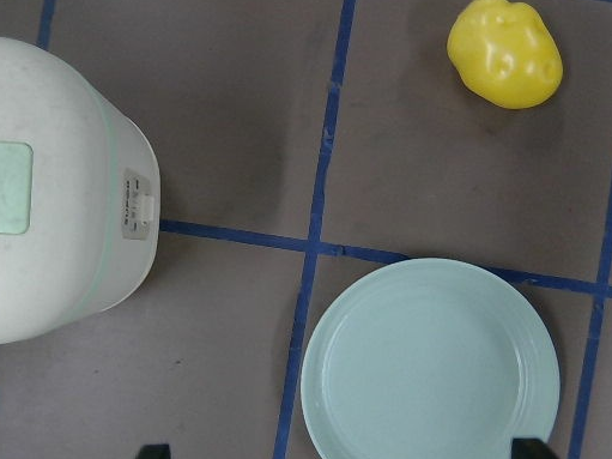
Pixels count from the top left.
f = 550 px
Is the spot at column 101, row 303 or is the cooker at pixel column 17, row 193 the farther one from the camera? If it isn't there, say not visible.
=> I'd go with the spot at column 101, row 303.
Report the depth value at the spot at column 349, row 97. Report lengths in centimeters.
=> Estimated at 46.1cm.
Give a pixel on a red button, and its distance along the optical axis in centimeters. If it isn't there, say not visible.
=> not visible
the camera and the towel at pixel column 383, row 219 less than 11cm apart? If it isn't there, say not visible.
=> not visible
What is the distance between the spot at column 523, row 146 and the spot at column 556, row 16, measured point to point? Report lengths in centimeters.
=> About 11.1cm, straight-line.
